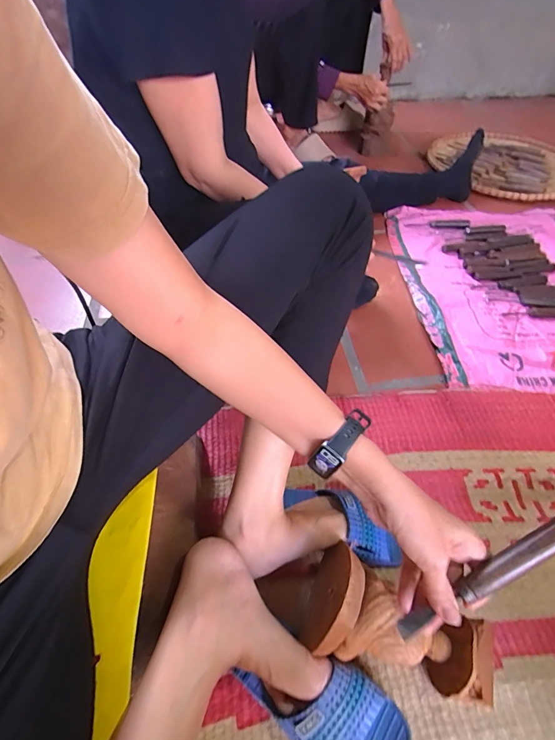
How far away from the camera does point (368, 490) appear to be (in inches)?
12.49

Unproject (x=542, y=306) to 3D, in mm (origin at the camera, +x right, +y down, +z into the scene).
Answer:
(589, -139, 805)

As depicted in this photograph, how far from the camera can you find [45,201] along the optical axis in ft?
0.65

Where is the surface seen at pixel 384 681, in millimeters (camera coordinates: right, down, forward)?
(121, 351, 412)

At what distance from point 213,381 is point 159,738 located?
0.926 ft

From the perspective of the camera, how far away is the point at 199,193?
0.63m

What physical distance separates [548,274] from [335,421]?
0.88m

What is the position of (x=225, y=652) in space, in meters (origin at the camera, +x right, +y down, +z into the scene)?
(-0.045, 0.254, 0.334)

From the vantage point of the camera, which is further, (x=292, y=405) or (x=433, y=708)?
(x=433, y=708)

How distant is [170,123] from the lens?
0.53 meters

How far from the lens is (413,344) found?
0.74 metres

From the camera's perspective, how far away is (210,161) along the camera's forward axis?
0.57 meters

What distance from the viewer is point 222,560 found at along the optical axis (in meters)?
0.39

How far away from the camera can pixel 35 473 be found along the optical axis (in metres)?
0.29

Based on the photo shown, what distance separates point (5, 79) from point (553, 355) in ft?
2.81

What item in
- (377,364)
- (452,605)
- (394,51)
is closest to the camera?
(452,605)

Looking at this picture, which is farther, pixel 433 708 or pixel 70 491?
pixel 433 708

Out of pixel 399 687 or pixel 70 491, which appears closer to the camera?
pixel 70 491

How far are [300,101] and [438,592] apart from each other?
1320 mm

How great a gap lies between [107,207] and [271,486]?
12.51 inches

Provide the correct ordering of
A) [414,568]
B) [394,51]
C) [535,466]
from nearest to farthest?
1. [414,568]
2. [535,466]
3. [394,51]

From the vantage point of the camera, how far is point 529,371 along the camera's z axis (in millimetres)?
692
